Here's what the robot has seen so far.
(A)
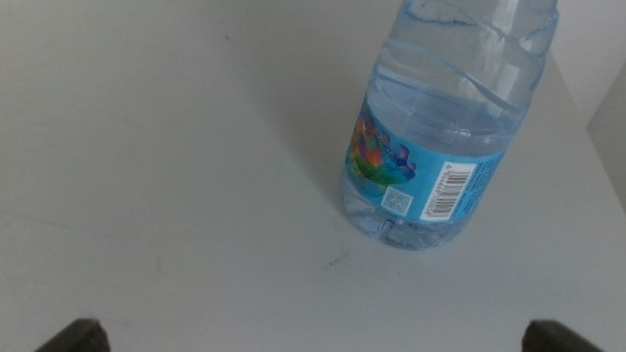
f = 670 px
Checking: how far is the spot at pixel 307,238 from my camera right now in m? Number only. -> 0.301
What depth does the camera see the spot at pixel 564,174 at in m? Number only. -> 0.384
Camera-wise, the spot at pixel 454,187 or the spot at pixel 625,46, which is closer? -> spot at pixel 454,187
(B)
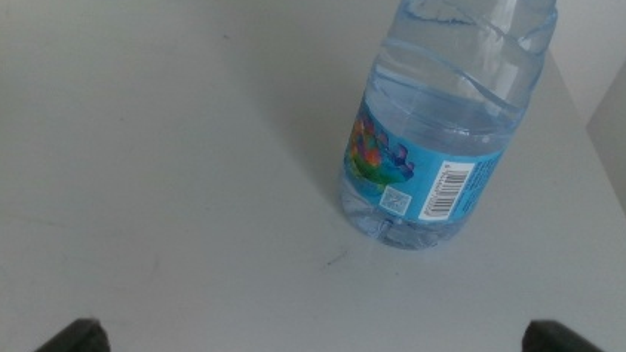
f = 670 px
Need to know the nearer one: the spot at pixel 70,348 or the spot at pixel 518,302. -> spot at pixel 70,348
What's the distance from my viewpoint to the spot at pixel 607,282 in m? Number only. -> 0.326
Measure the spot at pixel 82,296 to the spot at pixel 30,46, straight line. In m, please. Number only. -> 0.171
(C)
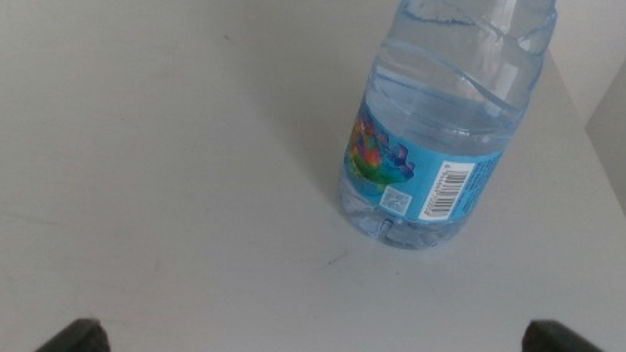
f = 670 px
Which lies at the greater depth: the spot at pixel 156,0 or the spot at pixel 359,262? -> spot at pixel 156,0
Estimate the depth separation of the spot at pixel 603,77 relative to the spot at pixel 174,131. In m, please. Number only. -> 0.339
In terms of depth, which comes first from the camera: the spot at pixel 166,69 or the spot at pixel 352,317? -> spot at pixel 352,317
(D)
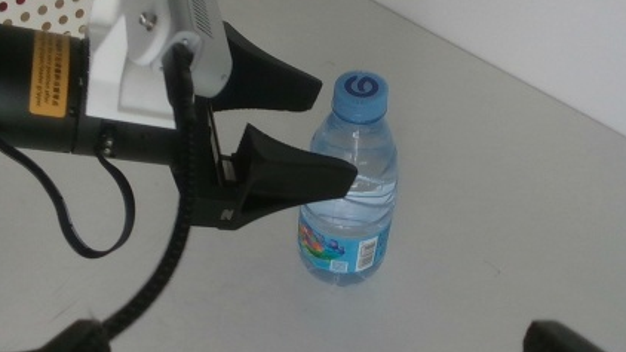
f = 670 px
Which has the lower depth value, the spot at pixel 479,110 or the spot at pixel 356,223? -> spot at pixel 356,223
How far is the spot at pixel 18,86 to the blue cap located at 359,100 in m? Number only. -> 0.179
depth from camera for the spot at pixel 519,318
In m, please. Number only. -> 0.482
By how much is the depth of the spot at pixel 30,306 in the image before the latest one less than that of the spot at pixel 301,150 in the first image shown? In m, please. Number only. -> 0.103
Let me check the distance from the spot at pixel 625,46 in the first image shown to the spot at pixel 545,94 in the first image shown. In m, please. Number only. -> 0.256
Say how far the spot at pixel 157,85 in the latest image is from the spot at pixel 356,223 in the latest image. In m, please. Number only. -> 0.189
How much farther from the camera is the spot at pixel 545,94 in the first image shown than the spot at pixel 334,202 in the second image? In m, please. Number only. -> 0.125
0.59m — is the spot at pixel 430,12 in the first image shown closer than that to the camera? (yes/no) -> Yes
